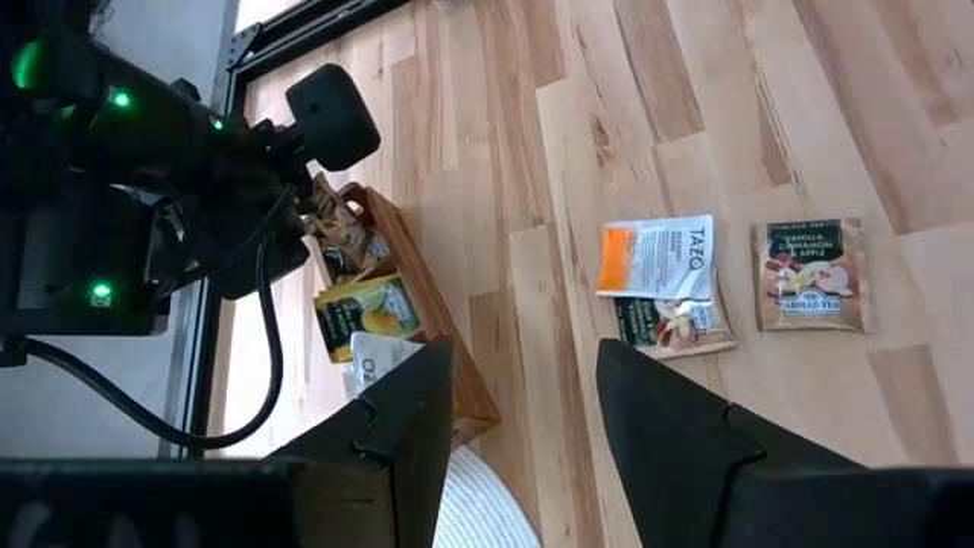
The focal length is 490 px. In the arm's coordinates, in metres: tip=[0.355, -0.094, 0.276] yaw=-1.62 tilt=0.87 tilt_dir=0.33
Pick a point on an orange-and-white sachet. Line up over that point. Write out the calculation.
Orange-and-white sachet: at (656, 254)
Spot straight below the gripper: (667, 461)
Error right in the image ~ 0.016 m (as if seen from straight overhead; perspective puts the point's pixel left of the landing spot)
Error up in the image ~ 0.145 m
Image right, in the arm's axes = (cos(yaw), sin(yaw)) = (cos(-1.62), sin(-1.62)) = (-0.049, -0.999)
Image up, in the arm's axes = (-sin(yaw), cos(yaw)) = (0.999, -0.049)
Move = error right * image right + error up * image up = 0.016 * (-0.049, -0.999) + 0.145 * (0.999, -0.049) = (0.144, -0.023) m
Goal = tip + move = (0.355, -0.094) + (0.144, -0.023) = (0.499, -0.117) m
Length of the move = sqrt(0.144**2 + (-0.023)**2) = 0.146 m
Lined up to begin with (within 0.02 m)? 0.146 >= 0.02, so no
